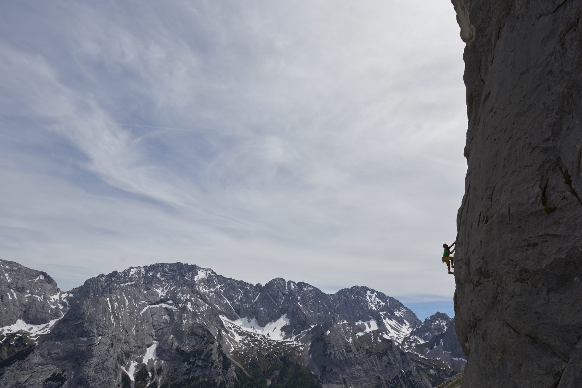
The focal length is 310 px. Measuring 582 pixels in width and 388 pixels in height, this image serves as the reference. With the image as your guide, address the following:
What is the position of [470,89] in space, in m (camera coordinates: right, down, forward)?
(13.12, -7.64, 22.77)

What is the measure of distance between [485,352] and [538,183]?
8922 mm

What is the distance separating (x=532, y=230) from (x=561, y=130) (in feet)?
13.3

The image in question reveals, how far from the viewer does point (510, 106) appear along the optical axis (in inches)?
611

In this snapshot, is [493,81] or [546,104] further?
[493,81]

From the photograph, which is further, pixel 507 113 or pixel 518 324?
pixel 507 113

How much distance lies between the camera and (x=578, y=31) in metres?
11.6

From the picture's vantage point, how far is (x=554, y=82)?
12586 millimetres

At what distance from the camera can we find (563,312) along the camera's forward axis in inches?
428

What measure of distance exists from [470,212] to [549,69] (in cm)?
913

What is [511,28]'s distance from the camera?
16734 millimetres

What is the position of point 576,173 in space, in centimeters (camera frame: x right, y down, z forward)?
(1007, -74, 1098)

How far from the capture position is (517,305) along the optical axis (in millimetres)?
13273

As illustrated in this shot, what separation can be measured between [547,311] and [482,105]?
13.2 m

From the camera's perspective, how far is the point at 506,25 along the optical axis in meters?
17.3

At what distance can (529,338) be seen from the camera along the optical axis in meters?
12.5

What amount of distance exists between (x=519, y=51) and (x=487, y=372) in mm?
15831

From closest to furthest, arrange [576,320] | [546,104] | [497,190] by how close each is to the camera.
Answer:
[576,320] < [546,104] < [497,190]

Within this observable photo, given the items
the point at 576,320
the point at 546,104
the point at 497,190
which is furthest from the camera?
the point at 497,190

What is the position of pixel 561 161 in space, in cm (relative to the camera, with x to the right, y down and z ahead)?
(1030, -126, 1188)

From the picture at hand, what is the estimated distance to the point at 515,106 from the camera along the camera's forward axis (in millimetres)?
15031

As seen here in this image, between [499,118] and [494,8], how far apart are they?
7616 millimetres

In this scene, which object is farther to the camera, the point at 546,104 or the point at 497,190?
the point at 497,190
